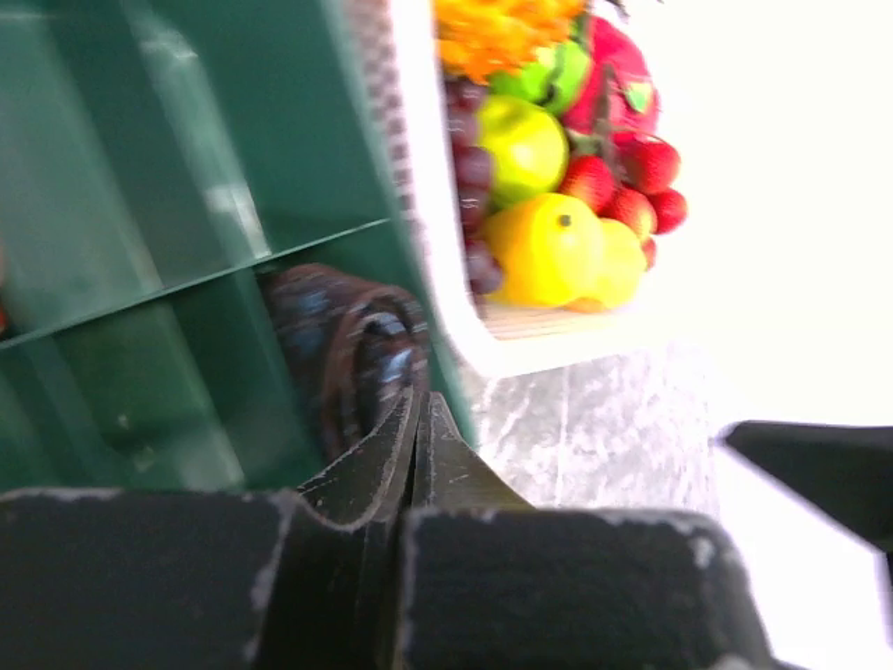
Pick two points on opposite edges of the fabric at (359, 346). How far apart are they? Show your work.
Real span ~ 4.9 cm
Opposite edges: (291, 371), (425, 324)
Span in the image = sqrt((425 - 291)**2 + (371 - 324)**2) = 142 px
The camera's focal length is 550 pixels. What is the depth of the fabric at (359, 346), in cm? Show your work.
Distance = focal length * real span / span in the image = 550 * 4.9 / 142 = 19.0 cm
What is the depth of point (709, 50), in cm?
61.0
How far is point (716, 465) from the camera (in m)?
0.77
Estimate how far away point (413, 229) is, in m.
0.20
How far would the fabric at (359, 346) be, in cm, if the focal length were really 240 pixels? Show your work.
Distance = focal length * real span / span in the image = 240 * 4.9 / 142 = 8.3 cm
